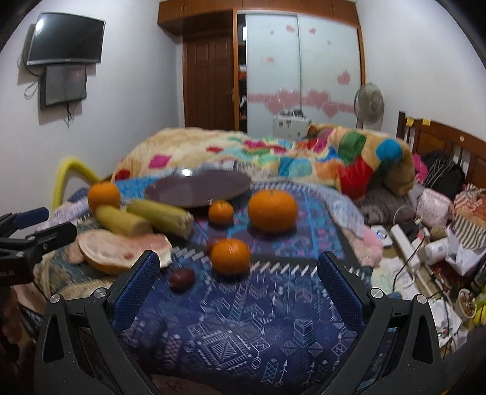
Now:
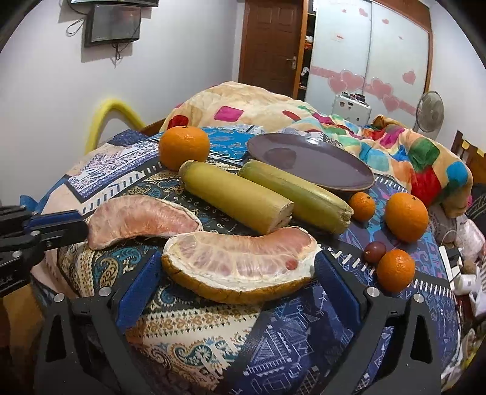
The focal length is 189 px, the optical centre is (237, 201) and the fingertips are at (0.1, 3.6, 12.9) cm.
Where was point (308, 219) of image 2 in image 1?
[162, 230]
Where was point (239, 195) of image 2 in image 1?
[118, 221]
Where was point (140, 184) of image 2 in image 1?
[78, 226]
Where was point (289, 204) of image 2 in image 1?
[141, 221]
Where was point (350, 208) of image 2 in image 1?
[187, 216]
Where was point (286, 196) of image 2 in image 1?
[147, 217]
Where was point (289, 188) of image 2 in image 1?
[149, 211]
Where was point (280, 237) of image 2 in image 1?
[138, 240]
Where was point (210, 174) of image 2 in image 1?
[108, 212]
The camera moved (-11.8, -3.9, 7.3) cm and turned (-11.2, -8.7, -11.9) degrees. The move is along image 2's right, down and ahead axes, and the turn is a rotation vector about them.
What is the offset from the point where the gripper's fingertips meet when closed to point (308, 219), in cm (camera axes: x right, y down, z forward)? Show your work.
Same point in image 1: (162, 230)
Lens distortion: too large to triangulate
Depth by eye: about 15.1 cm
Right of the camera: about 6.0 cm
Down from the camera: about 1.6 cm
Offset = (right, down, depth) - fingertips = (6.0, 1.6, 15.1) - (0.1, 3.6, 12.9) = (5.9, -2.0, 2.2) cm
Between the fingers? no
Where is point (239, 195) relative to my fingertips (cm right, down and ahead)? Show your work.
Same point in image 1: (118, 221)
Lens distortion: too large to triangulate
Depth by eye: about 14.7 cm
Right of the camera = (x - centre x) * depth / focal length = (239 - 237) * 14.7 / 189 = 0.2 cm
Down from the camera = (y - centre y) * depth / focal length = (195 - 201) * 14.7 / 189 = -0.5 cm
Offset = (right, down, depth) - fingertips = (0.2, -0.5, 14.7) - (0.1, 3.6, 12.9) = (0.1, -4.1, 1.8) cm
Between the fingers? no
